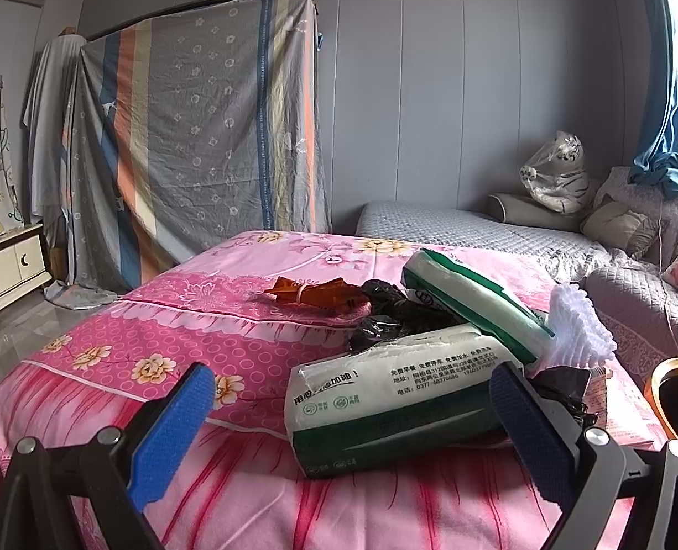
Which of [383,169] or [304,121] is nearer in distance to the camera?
[304,121]

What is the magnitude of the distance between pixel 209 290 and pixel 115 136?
5.413ft

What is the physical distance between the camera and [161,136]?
1492 millimetres

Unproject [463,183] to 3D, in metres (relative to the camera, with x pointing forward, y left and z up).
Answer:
(2.002, -0.784, 0.583)

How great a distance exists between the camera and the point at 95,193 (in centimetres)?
159.5

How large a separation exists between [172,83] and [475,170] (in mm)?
1855

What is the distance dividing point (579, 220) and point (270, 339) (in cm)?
207.8

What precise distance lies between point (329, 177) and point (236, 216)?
695mm

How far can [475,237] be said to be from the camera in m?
1.370

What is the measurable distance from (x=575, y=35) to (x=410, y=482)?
9.160 feet

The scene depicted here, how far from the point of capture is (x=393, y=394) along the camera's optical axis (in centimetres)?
20.0

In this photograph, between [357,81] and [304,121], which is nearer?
[304,121]

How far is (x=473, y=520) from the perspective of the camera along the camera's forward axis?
0.519ft

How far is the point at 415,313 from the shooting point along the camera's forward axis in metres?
0.302

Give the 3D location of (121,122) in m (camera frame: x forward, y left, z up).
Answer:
(1.463, 1.214, 0.828)

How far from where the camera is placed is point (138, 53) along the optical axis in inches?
52.16

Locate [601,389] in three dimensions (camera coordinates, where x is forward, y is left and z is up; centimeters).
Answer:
(21.2, -22.0, -10.0)

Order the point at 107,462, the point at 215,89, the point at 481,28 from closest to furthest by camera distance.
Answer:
the point at 107,462 < the point at 215,89 < the point at 481,28

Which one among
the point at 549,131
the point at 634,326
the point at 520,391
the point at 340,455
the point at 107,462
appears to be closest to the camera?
the point at 107,462

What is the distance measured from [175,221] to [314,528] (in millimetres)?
1756

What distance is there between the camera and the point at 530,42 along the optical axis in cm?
160.4

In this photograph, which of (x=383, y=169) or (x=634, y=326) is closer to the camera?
(x=634, y=326)

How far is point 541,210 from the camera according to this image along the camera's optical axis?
5.638 ft
